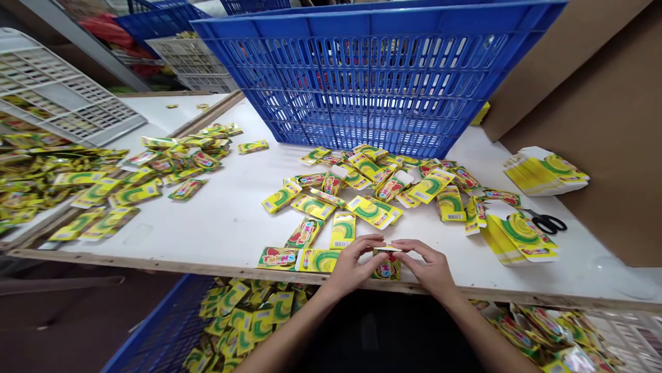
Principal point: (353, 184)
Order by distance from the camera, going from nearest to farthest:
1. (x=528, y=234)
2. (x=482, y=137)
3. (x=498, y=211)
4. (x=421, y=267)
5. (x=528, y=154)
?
1. (x=421, y=267)
2. (x=528, y=234)
3. (x=498, y=211)
4. (x=528, y=154)
5. (x=482, y=137)

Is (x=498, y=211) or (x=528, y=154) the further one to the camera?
(x=528, y=154)

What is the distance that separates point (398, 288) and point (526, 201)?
1.525 feet

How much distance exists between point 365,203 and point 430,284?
235mm

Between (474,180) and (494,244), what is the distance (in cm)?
20.8

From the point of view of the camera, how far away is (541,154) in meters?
0.45

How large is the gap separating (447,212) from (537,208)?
25.3 centimetres

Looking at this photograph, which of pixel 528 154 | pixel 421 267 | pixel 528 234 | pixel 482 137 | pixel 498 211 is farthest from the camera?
pixel 482 137

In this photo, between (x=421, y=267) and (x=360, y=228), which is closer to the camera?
(x=421, y=267)

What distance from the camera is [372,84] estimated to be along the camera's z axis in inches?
14.91

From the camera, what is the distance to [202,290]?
0.66 metres

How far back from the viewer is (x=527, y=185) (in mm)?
464

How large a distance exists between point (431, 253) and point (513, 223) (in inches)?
8.66

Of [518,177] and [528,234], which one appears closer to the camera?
[528,234]

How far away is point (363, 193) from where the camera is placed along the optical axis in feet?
1.66

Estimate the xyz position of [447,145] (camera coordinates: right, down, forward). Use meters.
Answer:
(0.288, -0.160, 0.507)

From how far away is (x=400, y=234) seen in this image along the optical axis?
0.41 meters

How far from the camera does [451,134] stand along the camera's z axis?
46.0cm

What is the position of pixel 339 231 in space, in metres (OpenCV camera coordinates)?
(-0.035, 0.149, 0.397)

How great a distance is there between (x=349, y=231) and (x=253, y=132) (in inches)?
28.73

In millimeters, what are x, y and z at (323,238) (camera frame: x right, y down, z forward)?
(-72, 172, 396)

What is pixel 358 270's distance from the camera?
0.902 ft

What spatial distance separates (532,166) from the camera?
43.0 centimetres
